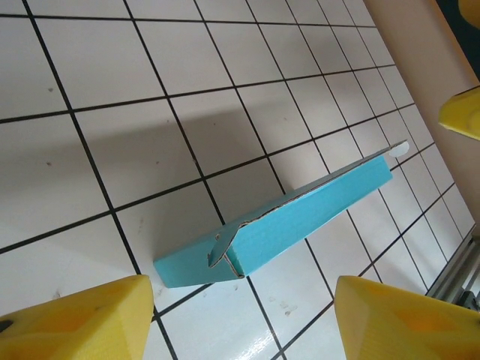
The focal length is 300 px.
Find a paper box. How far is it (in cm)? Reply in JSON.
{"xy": [301, 217], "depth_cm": 20.4}
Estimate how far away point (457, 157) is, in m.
0.668
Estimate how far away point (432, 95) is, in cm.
68.0
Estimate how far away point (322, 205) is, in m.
0.219
